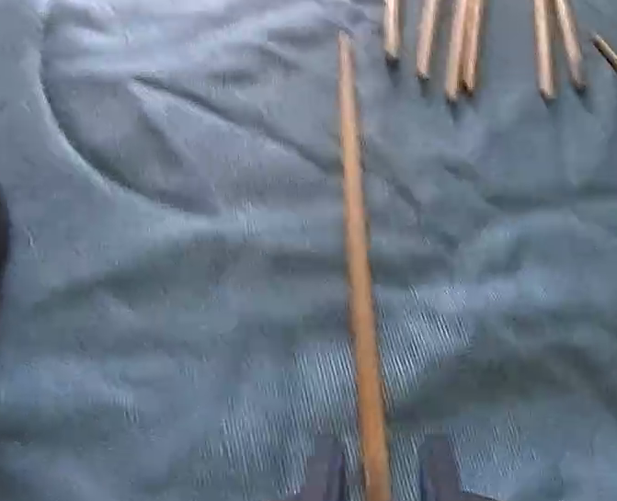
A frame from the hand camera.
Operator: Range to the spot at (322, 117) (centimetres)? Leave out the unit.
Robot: 23.7
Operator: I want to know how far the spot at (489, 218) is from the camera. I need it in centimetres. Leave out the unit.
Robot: 21.8
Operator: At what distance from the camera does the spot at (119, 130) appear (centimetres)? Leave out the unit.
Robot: 22.3
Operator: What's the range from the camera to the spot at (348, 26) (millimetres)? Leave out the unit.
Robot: 274
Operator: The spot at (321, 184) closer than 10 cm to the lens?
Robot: nope
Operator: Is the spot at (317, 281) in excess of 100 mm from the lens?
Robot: yep
